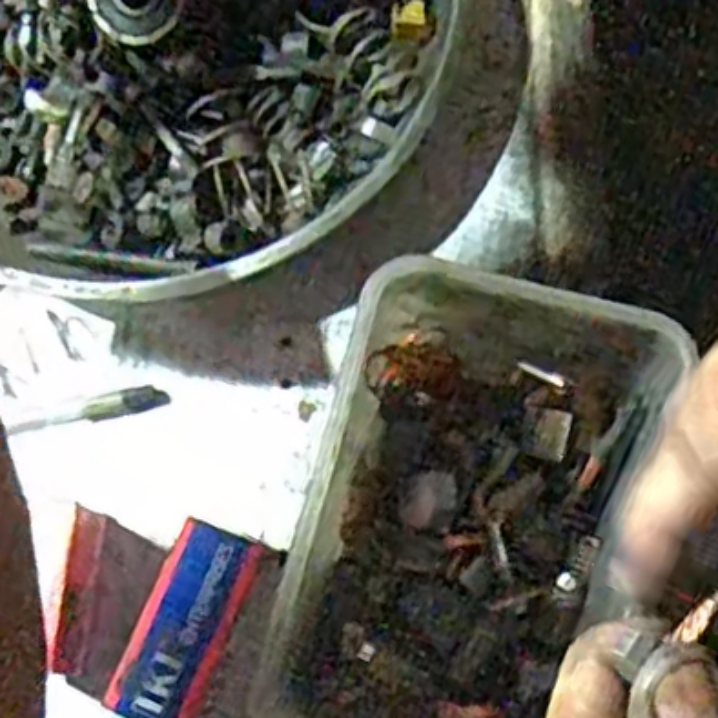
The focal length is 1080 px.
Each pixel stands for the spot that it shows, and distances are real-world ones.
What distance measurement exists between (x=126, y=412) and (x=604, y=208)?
21.6 cm

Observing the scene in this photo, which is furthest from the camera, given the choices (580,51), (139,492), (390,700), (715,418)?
(580,51)

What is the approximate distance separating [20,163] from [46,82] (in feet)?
0.12

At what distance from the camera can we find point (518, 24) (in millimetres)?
480

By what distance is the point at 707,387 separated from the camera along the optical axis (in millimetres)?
211

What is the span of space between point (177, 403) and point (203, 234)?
2.73 inches

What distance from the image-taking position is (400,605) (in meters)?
0.40

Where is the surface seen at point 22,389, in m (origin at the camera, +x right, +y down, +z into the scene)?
(-0.137, 0.013, 0.447)

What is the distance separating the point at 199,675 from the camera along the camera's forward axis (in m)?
0.39

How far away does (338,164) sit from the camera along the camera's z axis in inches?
17.17

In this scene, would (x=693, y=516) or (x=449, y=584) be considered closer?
(x=693, y=516)

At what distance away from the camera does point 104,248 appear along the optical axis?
42.9cm

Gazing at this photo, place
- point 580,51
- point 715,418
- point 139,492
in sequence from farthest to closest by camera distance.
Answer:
point 580,51
point 139,492
point 715,418

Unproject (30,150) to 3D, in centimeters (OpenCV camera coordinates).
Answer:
(-13.4, -8.5, 45.8)

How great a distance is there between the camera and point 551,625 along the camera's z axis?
388mm

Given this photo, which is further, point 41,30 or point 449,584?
point 41,30

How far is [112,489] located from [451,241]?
0.568ft

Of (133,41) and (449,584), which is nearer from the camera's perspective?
(449,584)

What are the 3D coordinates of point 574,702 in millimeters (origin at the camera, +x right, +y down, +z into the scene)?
(45, 71, 218)

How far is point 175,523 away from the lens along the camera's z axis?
0.43 meters

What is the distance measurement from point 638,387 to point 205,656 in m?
0.18

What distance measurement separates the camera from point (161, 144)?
17.21 inches
